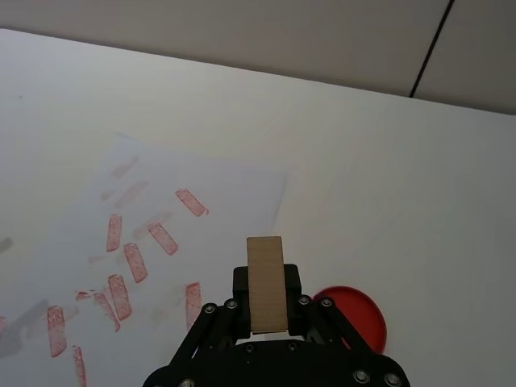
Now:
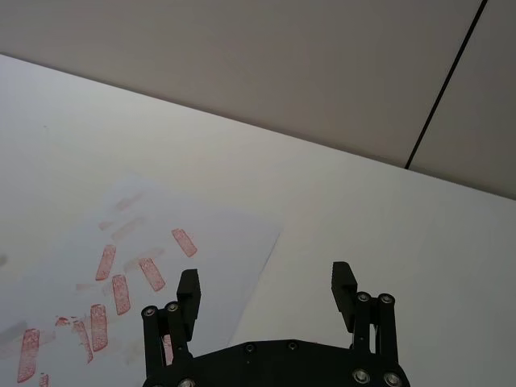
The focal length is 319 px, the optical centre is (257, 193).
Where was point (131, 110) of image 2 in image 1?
[109, 67]
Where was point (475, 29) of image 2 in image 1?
out of view
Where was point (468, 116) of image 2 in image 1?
[480, 30]
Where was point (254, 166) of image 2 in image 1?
[251, 114]
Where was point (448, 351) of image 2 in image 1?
[467, 277]
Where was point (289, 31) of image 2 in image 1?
out of view
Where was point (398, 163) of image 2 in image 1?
[402, 92]
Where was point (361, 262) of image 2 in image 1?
[374, 201]
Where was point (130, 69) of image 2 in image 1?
[98, 20]
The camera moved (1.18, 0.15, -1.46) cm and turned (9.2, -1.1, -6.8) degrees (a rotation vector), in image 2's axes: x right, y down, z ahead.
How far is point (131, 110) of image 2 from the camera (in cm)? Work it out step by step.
Match in image 1: (109, 67)
Lens distortion: small
Corrected for the turn = (109, 67) rotated by (-9.2, 1.1, 6.8) degrees = (136, 109)
Shift in x = 136 - 131 = 5 px, too small to triangulate
Depth by eye ≈ 47.4 cm
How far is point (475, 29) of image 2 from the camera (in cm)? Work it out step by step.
Match in image 1: out of view, so can't triangulate
Depth by eye ≈ 28.1 cm
